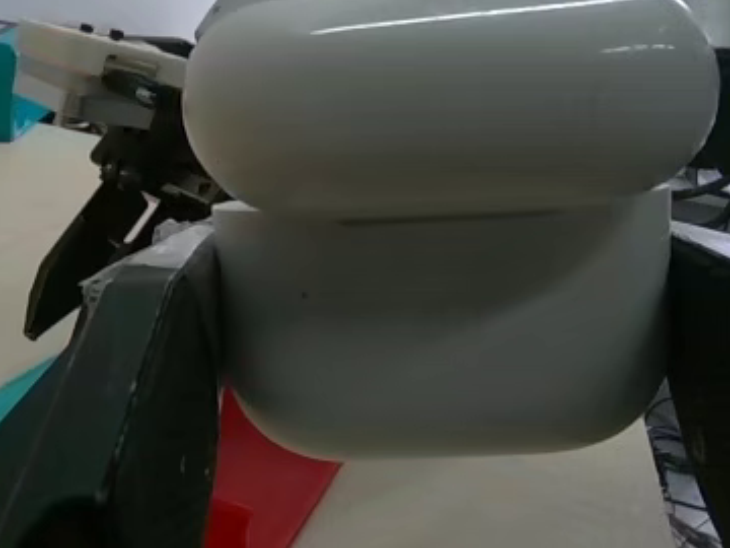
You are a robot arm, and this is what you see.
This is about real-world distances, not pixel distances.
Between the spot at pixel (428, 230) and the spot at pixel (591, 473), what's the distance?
About 31.5 centimeters.
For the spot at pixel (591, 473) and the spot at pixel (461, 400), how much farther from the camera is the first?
About 28.3 centimeters.
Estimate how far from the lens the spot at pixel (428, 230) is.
About 8.5 centimeters.
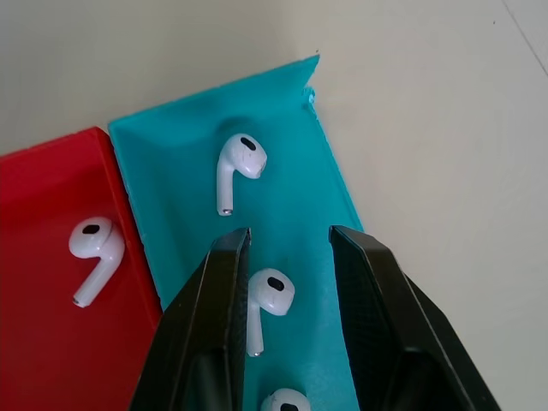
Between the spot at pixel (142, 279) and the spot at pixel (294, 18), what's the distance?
About 14.0 centimeters.
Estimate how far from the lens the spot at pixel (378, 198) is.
About 15.1 centimeters.
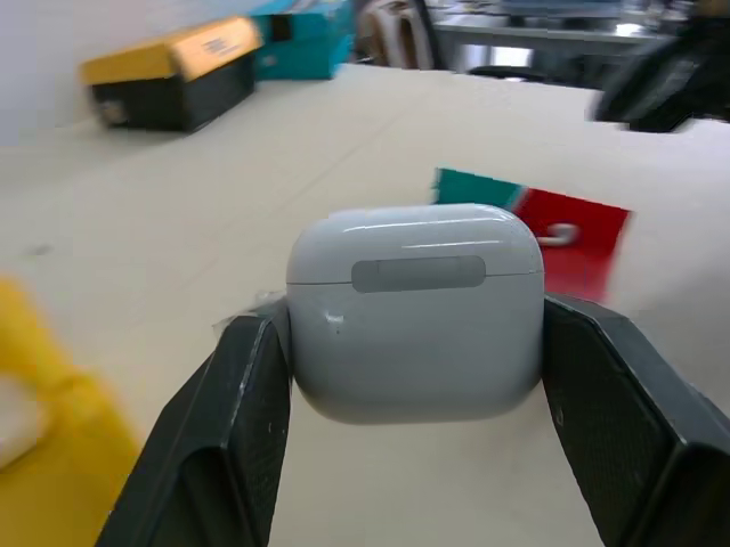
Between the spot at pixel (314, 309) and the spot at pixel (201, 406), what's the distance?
About 3.1 centimeters.
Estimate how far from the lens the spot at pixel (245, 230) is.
About 38.2 centimeters.
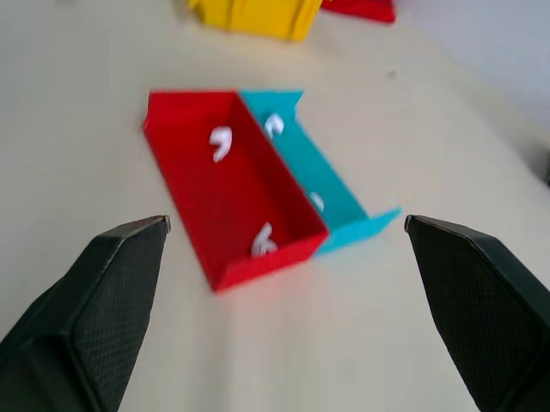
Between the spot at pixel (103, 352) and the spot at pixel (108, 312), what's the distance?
About 0.7 centimeters.
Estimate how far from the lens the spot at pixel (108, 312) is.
About 6.4 centimeters.
